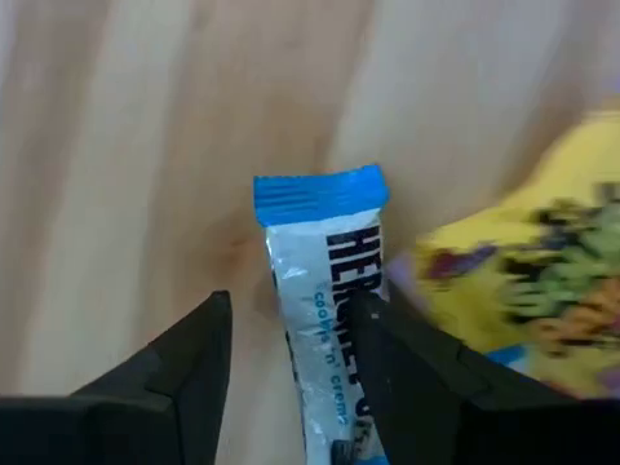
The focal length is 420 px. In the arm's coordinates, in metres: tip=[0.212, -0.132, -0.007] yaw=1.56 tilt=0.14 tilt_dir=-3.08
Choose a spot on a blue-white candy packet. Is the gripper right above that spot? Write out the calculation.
Blue-white candy packet: at (318, 211)
Going straight down, the gripper lands at: (292, 309)
Error right in the image ≈ 0.005 m
Error up in the image ≈ 0.026 m
Image right, in the arm's axes = (cos(yaw), sin(yaw)) = (cos(1.56), sin(1.56)) = (0.011, 1.000)
Image up, in the arm's axes = (-sin(yaw), cos(yaw)) = (-1.000, 0.011)
Move = error right × image right + error up × image up = 0.005 × (0.011, 1.000) + 0.026 × (-1.000, 0.011) = (-0.026, 0.005) m
Target = tip + move = (0.212, -0.132) + (-0.026, 0.005) = (0.186, -0.127) m
Length of the move = √((-0.026)² + 0.005²) = 0.026 m
Lined up (within 0.02 m)? 0.026 ≥ 0.02, so no
